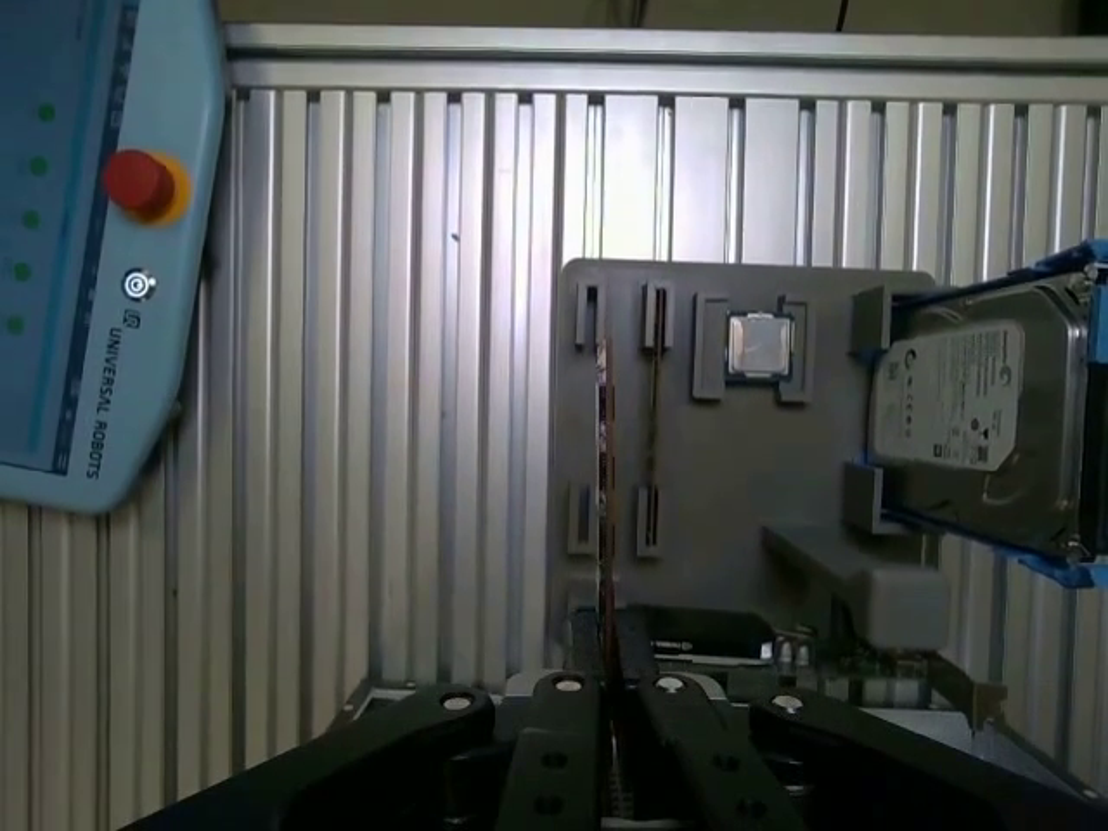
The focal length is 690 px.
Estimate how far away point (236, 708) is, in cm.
39.2
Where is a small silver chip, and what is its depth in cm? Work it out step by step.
Position in the image: (759, 338)
Edges: (760, 314), (760, 378)
Size in pixels = 378 - 314 = 64 px
Real size ≈ 3.4 cm
Depth = focal length × real size / size in pixels = 690 × 3.4 / 64 = 36.7 cm
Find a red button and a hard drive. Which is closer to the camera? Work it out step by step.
Red button: at (135, 180), depth ≈ 32.6 cm
Hard drive: at (987, 397), depth ≈ 27.3 cm
Depths: 27.3 < 32.6
Closer to the camera: hard drive
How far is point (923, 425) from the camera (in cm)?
31.8
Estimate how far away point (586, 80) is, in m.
0.378
